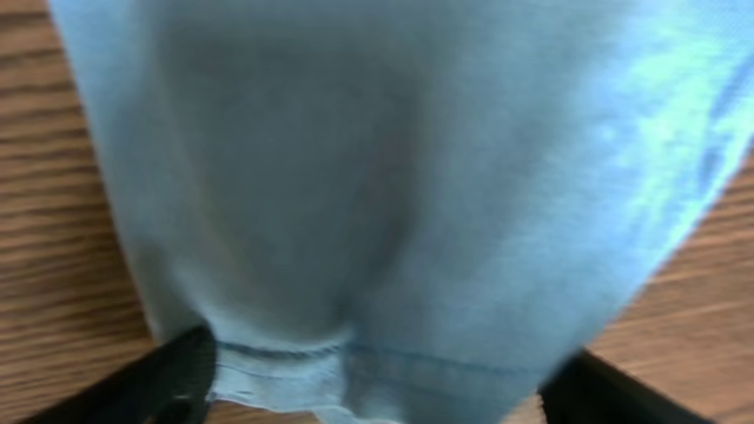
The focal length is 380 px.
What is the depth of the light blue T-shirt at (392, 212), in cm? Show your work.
Actual size ≈ 13.2 cm
Edge pixels: (113, 212), (702, 212)
Apparent size = 702 - 113 = 589 px
Depth = focal length * actual size / apparent size = 380 * 13.2 / 589 = 8.5 cm
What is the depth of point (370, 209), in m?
0.081
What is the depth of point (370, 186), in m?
0.079
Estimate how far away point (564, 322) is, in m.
0.095
